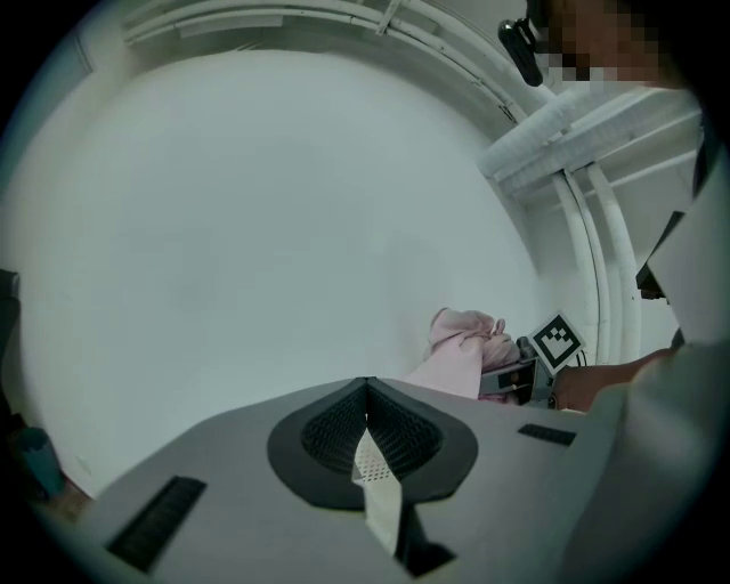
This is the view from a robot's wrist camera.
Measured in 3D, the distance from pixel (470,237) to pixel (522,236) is 54.0cm.
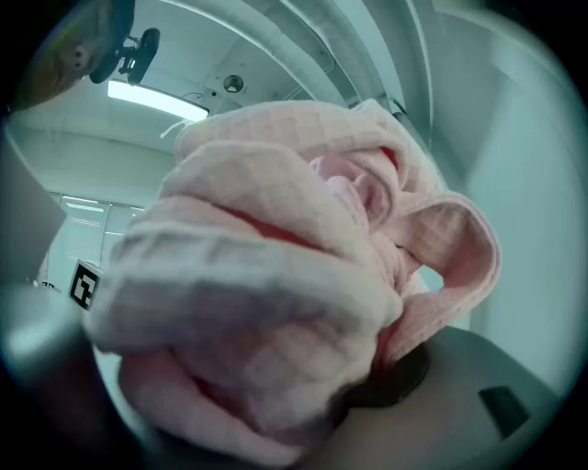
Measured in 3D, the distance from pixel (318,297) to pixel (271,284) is 3.0cm.
